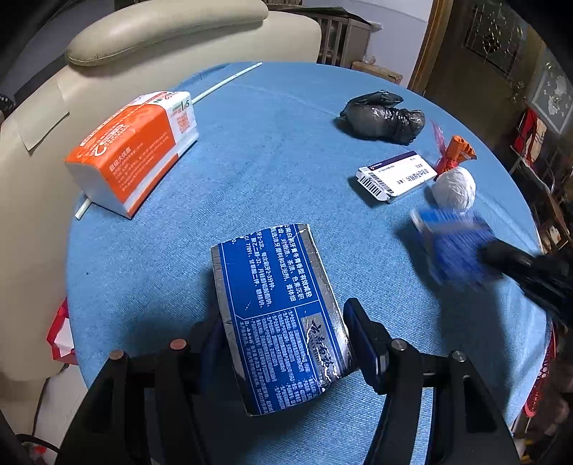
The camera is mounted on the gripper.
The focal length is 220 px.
Quick one: depth of the thin white rod seen at (226, 81) (centimetres)? Use a full sentence.
Answer:
In camera coordinates, the thin white rod seen at (226, 81) has a depth of 34.2 centimetres.
From this vantage point, how far off is the white medicine box seen at (398, 177) (centimetres)? Use a full sentence.
Answer:
The depth of the white medicine box seen at (398, 177) is 19.7 centimetres.
Which object lies further away from the lens, the surface at (158, 193) or the crumpled black plastic bag seen at (383, 116)? Use a full sentence.
Answer:
Depth comparison of the surface at (158, 193) and the crumpled black plastic bag seen at (383, 116): the farther is the crumpled black plastic bag seen at (383, 116).
how far behind the balled-up white wad seen at (455, 191), depth-wise, is the surface at (210, 94) (centimetres)? Use a full sentence.
Answer:
With the balled-up white wad seen at (455, 191) set to zero depth, the surface at (210, 94) sits at 13.9 centimetres.
The surface at (294, 205) is how far from the camera (centimetres)? Tell me briefly.
Answer:
The camera depth at the surface at (294, 205) is 18.8 centimetres.
I'm trying to tell which is farther from the camera, the orange wrapper seen at (457, 152) or the surface at (265, 271). Use a full sentence.
Answer:
Between the orange wrapper seen at (457, 152) and the surface at (265, 271), the more distant from the lens is the orange wrapper seen at (457, 152).
Report the point-to-point distance between the round blue tabletop seen at (272, 150) and the thin white rod seen at (226, 81). Give it in centimetres. Reply in plain English.
Answer:
Straight-line distance, the round blue tabletop seen at (272, 150) to the thin white rod seen at (226, 81): 27.9 centimetres.
Which is nearest the camera out of the surface at (319, 153) and the surface at (427, 333)? Use a full sentence.
Answer:
Looking at the surface at (319, 153) and the surface at (427, 333), the camera sits closer to the surface at (427, 333).
